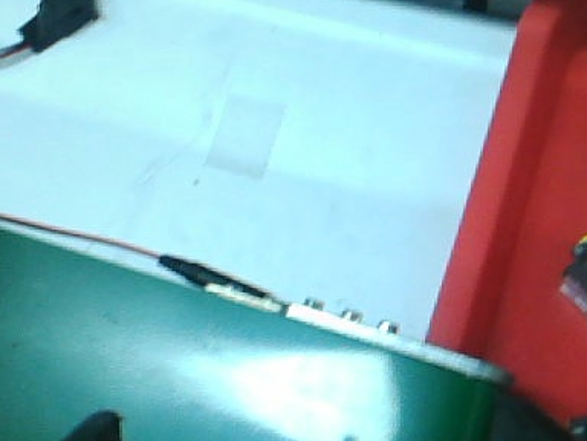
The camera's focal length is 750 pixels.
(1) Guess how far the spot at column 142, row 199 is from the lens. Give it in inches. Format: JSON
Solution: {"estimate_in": 14.4}
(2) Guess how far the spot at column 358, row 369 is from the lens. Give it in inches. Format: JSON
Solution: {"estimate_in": 10.1}
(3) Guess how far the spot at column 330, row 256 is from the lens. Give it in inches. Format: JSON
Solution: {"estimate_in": 13.4}
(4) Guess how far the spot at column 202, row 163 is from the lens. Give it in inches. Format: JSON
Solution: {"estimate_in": 14.4}
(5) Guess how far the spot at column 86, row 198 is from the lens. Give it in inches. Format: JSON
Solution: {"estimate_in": 14.6}
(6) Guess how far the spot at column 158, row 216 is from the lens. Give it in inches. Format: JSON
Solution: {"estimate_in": 14.2}
